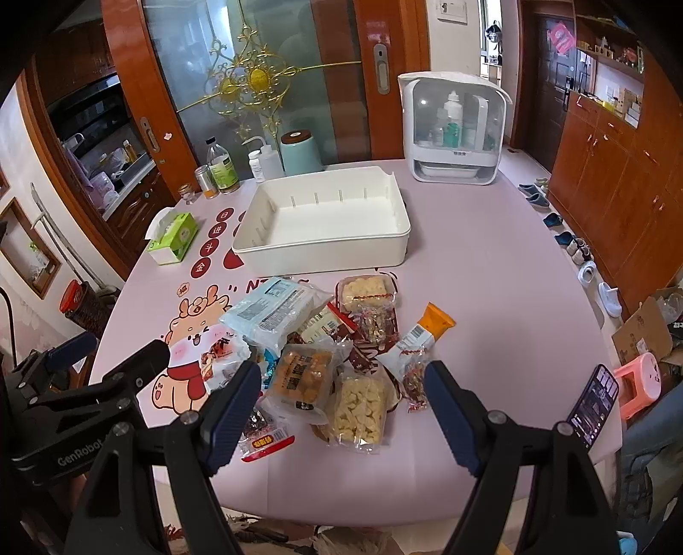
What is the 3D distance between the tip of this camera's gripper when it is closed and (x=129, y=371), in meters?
0.12

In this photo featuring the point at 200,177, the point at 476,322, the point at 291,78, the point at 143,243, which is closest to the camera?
the point at 476,322

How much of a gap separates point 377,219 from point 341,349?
0.33 meters

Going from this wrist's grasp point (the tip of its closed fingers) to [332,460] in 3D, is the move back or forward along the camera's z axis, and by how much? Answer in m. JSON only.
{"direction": "forward", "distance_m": 0.163}

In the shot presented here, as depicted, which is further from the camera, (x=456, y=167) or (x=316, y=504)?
(x=456, y=167)

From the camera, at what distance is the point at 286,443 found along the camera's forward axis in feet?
1.02

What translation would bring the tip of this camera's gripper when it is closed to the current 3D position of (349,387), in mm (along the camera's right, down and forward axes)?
(8, 81, 184)

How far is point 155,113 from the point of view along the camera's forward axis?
541 mm

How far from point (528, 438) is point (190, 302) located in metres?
0.58

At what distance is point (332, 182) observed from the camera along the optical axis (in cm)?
57.1

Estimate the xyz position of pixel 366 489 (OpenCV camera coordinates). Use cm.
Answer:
(3.1, 24.9, 26.4)

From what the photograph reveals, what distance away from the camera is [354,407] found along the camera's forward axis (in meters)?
0.30

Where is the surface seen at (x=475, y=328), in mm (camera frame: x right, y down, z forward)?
(213, 56, 377)

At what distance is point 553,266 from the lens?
0.42 m

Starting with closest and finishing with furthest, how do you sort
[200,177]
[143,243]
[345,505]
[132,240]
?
[345,505]
[200,177]
[132,240]
[143,243]

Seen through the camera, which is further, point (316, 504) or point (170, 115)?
point (170, 115)

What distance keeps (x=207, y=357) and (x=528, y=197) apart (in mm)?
2411

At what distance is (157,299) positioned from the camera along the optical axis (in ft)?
1.67

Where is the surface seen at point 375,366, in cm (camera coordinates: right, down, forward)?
(4.7, 10.5, 36.7)

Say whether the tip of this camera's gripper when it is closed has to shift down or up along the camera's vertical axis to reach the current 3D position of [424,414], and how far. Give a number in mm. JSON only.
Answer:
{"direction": "down", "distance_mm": 126}

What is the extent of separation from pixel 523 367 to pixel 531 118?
3383 mm

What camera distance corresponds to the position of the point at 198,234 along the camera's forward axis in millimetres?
634

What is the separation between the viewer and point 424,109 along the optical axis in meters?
0.47

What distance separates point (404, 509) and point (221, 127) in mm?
1033

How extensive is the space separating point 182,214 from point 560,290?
92.5 centimetres

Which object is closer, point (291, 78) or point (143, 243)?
point (291, 78)

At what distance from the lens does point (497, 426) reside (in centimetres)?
7.0
